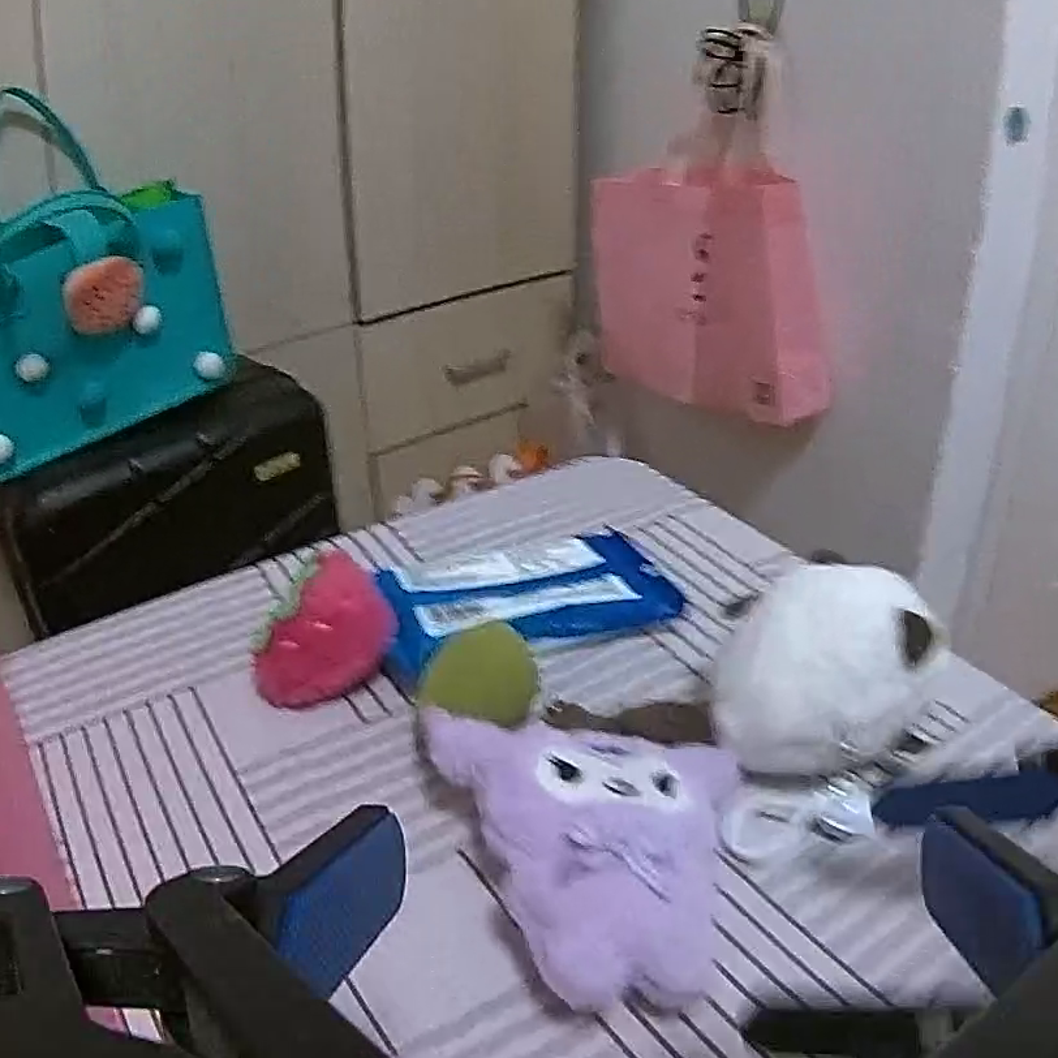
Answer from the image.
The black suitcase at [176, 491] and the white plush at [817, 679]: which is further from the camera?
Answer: the black suitcase
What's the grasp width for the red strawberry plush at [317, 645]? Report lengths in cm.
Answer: 4.7 cm
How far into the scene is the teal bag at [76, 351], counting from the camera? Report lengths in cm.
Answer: 76.5 cm
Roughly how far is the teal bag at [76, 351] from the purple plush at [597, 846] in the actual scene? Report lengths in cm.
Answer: 77.4 cm
